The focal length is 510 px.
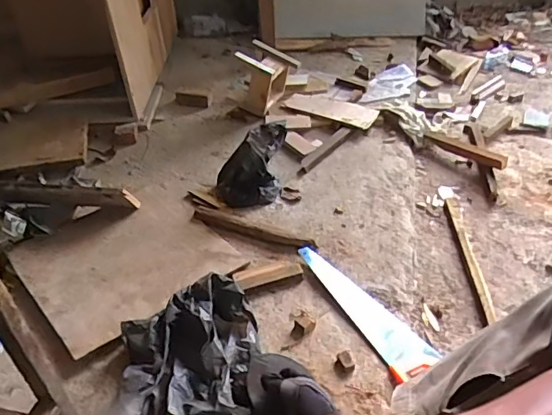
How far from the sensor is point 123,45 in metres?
1.440

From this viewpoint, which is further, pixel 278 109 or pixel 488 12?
pixel 488 12

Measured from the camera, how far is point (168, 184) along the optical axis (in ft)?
4.272

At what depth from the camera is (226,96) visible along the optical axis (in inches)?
62.04

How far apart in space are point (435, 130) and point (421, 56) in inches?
20.46

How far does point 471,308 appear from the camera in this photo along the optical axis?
39.29 inches

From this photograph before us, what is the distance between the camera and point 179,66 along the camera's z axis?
1.886m

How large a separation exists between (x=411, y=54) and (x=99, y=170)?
3.819 feet

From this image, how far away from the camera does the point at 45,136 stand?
4.661 ft

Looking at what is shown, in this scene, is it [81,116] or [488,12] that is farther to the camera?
[488,12]

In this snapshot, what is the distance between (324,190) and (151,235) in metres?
0.423

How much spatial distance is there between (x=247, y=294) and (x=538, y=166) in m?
0.859

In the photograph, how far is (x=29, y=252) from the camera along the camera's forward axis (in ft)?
3.550

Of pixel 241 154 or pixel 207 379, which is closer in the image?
pixel 207 379

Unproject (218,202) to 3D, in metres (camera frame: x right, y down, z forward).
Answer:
(-0.138, -0.012, 1.206)

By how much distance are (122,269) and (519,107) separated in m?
1.261

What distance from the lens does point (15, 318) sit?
54.8 cm

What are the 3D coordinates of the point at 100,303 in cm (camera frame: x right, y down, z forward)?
(-33.9, 18.5, 97.6)

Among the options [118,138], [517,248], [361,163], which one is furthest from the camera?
[118,138]

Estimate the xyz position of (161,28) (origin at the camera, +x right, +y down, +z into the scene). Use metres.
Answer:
(-0.407, -0.634, 1.788)

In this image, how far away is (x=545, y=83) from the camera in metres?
1.648

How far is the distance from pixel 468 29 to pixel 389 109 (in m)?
0.726

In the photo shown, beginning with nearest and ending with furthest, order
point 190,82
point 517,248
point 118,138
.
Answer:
1. point 517,248
2. point 118,138
3. point 190,82
